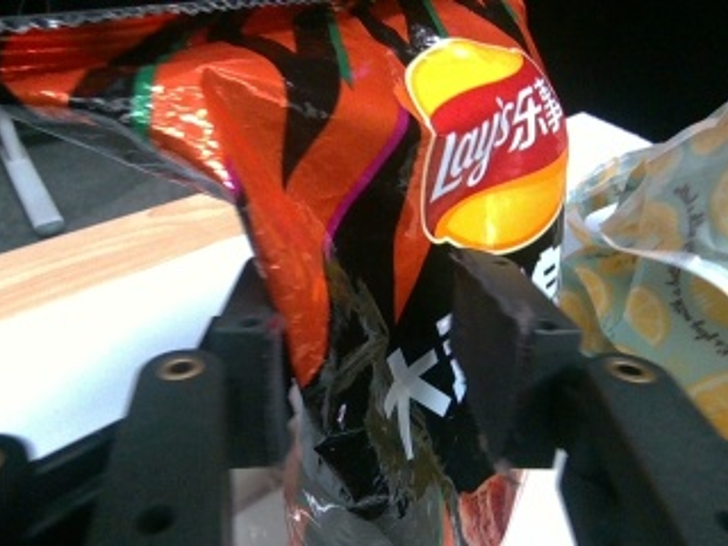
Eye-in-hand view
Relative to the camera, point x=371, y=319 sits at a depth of 10 centimetres.
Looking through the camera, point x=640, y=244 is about 24 centimetres away.
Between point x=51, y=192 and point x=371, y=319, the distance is 151 centimetres.
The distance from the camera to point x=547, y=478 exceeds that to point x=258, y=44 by 14 centimetres.
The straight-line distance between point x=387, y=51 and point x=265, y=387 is 7 centimetres.
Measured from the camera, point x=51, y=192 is 131 centimetres away.
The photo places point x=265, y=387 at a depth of 8 centimetres.
